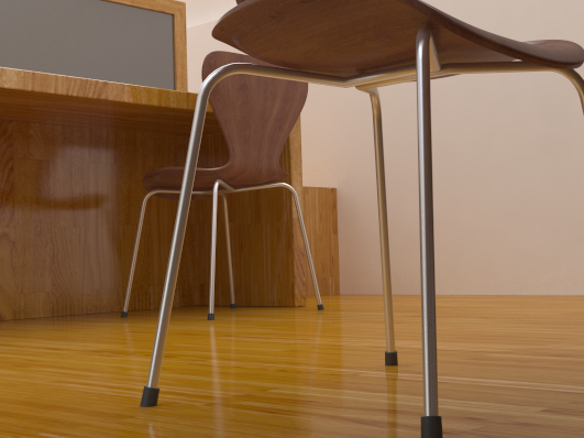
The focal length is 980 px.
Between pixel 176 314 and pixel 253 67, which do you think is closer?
pixel 253 67

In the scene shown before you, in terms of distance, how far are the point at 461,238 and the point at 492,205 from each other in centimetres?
17

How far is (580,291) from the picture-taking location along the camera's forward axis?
3101 millimetres

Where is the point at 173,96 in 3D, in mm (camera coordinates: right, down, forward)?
(-317, -328, 2615)

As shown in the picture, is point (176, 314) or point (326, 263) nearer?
point (176, 314)

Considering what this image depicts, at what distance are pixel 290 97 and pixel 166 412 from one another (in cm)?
181

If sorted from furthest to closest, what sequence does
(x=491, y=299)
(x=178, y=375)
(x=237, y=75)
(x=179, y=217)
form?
1. (x=491, y=299)
2. (x=237, y=75)
3. (x=178, y=375)
4. (x=179, y=217)

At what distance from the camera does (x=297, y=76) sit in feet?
3.52

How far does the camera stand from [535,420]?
85 cm

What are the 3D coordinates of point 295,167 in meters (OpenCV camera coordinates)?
(0.01, -0.15, 2.94)

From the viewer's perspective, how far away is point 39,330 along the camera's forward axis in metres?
2.26

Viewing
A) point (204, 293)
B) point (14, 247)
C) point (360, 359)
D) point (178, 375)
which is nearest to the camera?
point (178, 375)

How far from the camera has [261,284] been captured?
3017 millimetres

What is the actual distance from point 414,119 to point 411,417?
9.02 feet

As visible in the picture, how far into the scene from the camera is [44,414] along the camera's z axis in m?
0.99

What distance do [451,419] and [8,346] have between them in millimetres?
1192

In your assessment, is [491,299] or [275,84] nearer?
[275,84]

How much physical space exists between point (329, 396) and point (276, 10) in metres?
0.41

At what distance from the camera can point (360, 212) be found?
374 centimetres

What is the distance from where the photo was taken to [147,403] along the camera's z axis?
3.33 feet

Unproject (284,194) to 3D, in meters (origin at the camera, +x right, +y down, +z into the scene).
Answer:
(-0.02, -0.08, 2.95)

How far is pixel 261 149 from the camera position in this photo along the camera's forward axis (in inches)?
104

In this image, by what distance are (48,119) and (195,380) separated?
1.70 metres
